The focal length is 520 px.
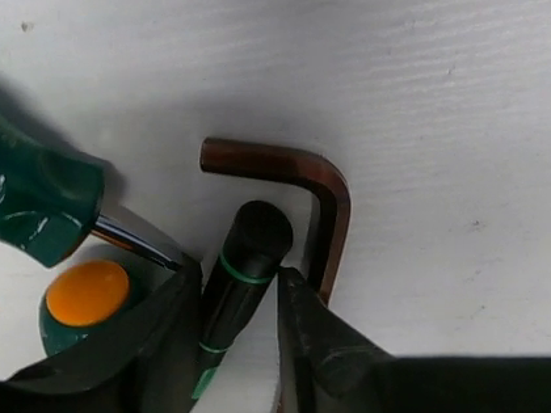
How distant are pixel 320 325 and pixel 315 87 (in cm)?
5.7

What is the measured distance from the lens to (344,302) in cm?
16.1

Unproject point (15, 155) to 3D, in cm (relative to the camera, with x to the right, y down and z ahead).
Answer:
(-5.8, -1.1, 11.2)

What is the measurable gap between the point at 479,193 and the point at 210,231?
0.242 feet

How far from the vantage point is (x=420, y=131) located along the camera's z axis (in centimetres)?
12.8

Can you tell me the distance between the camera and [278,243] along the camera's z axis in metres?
0.137

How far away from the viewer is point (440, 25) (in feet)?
0.373

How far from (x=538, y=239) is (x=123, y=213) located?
116mm

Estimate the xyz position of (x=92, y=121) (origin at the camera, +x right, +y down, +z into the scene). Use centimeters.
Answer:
(-4.6, -2.2, 13.0)

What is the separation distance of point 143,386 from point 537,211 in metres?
0.113

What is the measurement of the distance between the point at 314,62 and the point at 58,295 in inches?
3.49

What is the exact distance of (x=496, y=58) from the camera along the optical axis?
0.117 m

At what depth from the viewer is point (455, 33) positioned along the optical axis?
0.114 m

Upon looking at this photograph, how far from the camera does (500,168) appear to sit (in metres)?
0.132

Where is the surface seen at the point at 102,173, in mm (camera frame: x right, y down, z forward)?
(-44, -8, 131)

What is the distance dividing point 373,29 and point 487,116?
3.5 centimetres

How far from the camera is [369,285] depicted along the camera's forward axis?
157 mm

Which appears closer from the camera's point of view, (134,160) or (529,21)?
(529,21)

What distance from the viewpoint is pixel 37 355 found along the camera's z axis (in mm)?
183

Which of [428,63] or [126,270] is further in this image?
[126,270]
